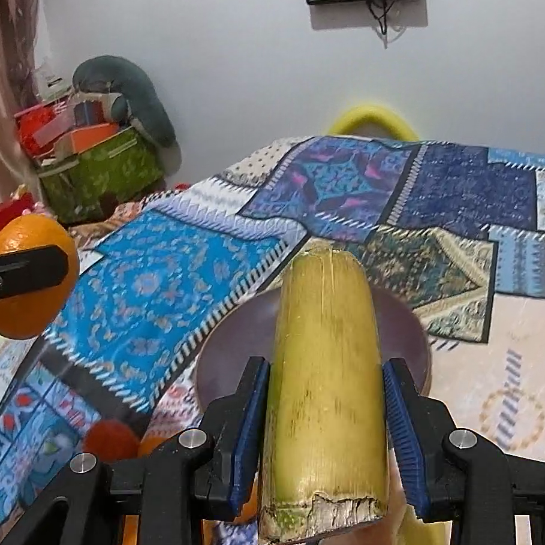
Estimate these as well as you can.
- To tow the round purple plate at [409, 344] toward the nearer side edge of the picture, do you pull it left?
A. yes
B. no
- B
- Is there more horizontal room between the round purple plate at [409, 344] and the right edge of the photo than between it and the left edge?
A. yes
B. no
- B
